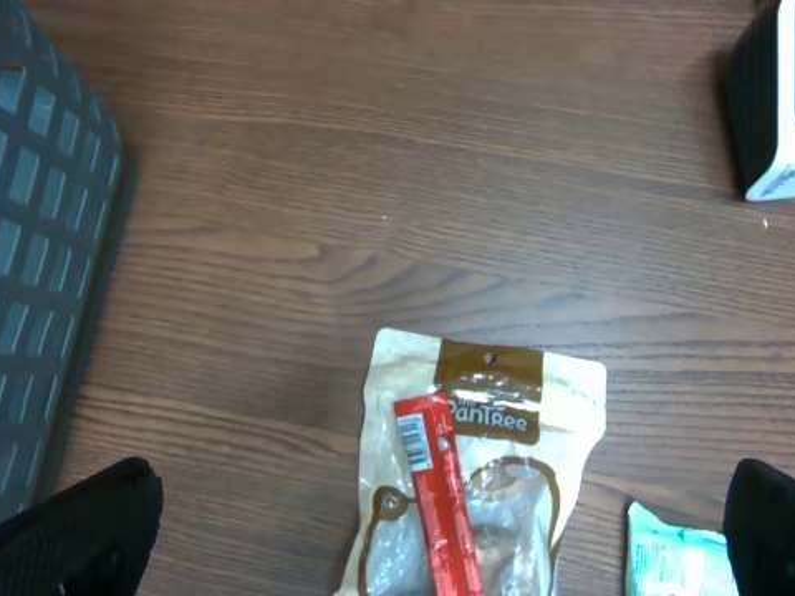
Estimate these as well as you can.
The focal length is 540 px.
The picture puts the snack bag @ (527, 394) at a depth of 34.2 cm.
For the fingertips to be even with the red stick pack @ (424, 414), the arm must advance 19.1 cm.
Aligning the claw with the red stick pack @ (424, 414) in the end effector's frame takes 0.7 cm left and 13.3 cm down.
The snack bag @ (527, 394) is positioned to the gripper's right.
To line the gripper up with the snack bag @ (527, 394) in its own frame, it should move 5.8 cm right and 13.2 cm down.
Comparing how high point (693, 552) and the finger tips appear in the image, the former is lower.
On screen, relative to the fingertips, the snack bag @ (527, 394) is higher.
